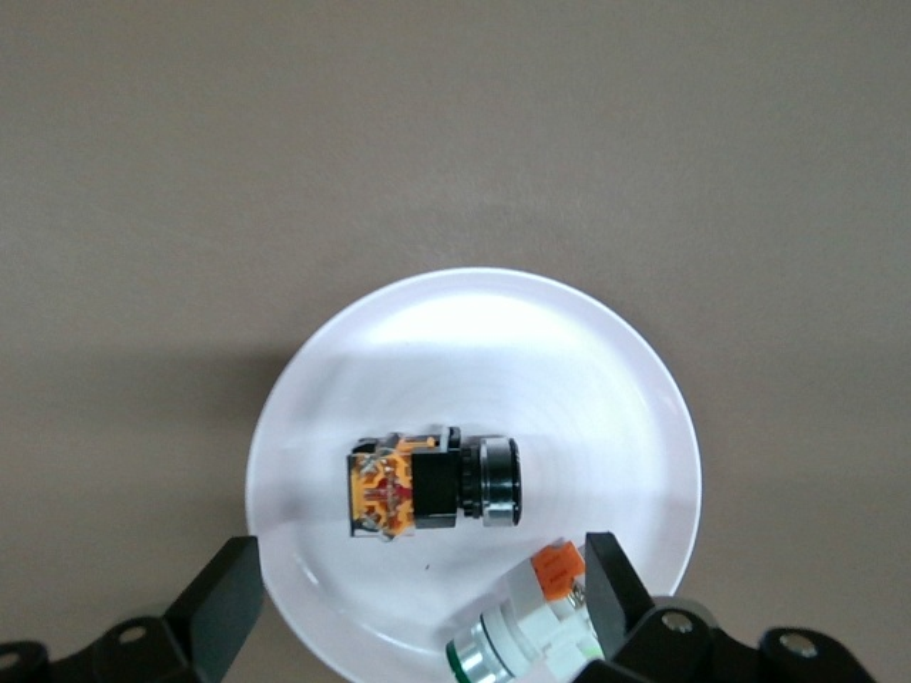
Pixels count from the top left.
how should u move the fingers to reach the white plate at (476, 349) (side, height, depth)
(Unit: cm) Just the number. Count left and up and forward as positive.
-1.9, 4.9, 7.5
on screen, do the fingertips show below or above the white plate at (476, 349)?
below
